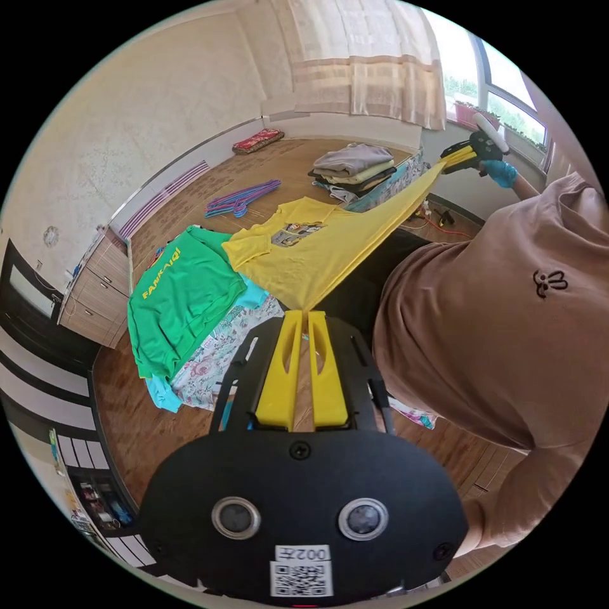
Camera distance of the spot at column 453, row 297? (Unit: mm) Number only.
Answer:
207
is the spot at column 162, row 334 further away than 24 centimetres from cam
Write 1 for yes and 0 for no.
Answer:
1
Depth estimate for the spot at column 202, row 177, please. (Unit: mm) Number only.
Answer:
1458
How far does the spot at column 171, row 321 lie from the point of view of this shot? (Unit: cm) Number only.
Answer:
51.8
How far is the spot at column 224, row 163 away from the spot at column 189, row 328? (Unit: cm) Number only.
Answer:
203.0
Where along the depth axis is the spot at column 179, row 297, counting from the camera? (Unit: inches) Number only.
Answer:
22.2
